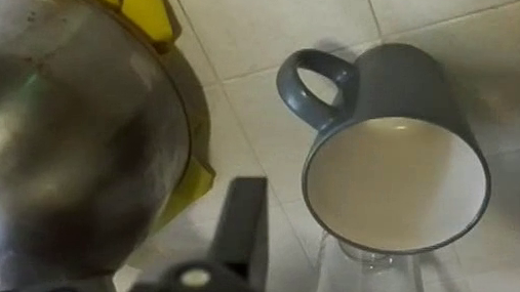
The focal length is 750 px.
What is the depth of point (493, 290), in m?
0.581
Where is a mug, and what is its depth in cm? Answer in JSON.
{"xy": [397, 176], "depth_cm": 40.1}
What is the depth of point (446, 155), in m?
0.389
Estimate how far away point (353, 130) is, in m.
0.385
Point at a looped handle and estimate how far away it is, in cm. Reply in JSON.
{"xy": [315, 60], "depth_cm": 41.5}
